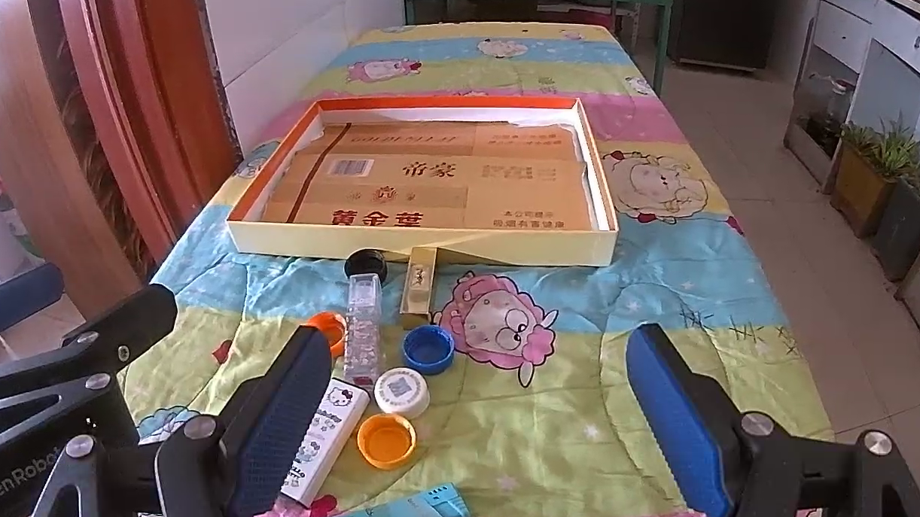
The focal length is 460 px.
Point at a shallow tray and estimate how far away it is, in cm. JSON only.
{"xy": [411, 242], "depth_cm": 32.7}
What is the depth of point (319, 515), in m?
0.19
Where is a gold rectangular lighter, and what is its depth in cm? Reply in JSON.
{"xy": [417, 287], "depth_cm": 29.8}
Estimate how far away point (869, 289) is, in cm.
93.7
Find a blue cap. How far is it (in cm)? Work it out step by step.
Position in the image: (428, 350)
Opposite edges: (402, 349), (455, 349)
Apparent size = 455 - 402 = 53 px
Real size ~ 3.2 cm
Depth = focal length * real size / apparent size = 460 * 3.2 / 53 = 27.8 cm
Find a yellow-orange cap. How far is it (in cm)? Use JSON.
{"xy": [385, 439], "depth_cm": 22.3}
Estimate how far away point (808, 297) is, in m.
0.95
